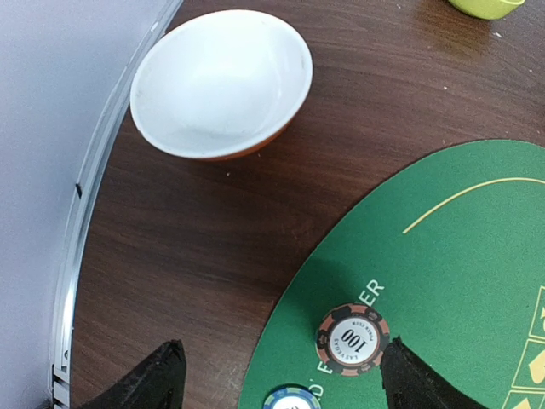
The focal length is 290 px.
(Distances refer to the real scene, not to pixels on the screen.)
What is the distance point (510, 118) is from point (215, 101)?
264mm

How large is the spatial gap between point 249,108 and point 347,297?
150 mm

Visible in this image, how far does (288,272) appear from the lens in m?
0.186

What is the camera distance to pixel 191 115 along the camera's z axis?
0.646 feet

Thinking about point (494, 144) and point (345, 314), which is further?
point (494, 144)

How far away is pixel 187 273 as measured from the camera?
19.1 cm

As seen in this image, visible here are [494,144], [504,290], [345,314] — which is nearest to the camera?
[345,314]

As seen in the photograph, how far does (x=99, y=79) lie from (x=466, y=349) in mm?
420

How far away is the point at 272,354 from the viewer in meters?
0.174

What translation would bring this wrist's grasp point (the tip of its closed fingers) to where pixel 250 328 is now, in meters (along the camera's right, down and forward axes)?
(-0.021, 0.025, 0.087)

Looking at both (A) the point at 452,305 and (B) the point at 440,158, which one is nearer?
(A) the point at 452,305

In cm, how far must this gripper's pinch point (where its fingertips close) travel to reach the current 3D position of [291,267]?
9.5

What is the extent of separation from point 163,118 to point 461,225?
226mm

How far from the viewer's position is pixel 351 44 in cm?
22.0

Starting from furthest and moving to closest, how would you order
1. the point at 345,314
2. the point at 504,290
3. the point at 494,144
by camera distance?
the point at 494,144
the point at 504,290
the point at 345,314

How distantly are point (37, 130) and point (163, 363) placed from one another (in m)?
0.243

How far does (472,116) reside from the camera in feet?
0.657

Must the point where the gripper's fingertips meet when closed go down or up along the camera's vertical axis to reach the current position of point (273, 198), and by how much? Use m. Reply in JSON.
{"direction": "up", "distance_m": 0.062}

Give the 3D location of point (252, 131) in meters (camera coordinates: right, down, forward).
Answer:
(-0.020, -0.057, 0.196)

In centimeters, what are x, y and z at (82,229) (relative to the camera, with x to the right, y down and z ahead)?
(-17.7, 1.5, 21.3)

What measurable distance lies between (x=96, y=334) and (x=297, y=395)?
163 mm

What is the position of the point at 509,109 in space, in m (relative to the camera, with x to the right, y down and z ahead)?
(0.217, -0.098, 0.200)

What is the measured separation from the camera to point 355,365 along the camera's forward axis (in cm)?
13.5

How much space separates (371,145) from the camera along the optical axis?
200 mm

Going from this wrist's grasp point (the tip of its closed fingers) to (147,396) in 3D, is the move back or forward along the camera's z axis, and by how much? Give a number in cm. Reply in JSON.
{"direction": "back", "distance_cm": 2.9}

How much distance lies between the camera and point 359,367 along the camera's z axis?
0.443ft
